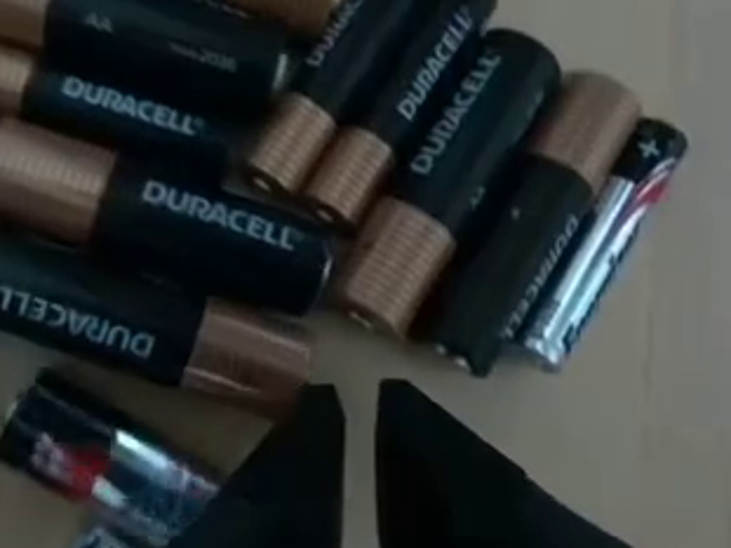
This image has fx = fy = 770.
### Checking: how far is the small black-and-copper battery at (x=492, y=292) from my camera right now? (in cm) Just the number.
11.1

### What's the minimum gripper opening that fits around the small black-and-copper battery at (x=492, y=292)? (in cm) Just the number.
1.1

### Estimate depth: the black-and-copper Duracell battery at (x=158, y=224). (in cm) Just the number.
10.5

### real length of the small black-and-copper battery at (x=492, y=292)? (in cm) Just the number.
4.9

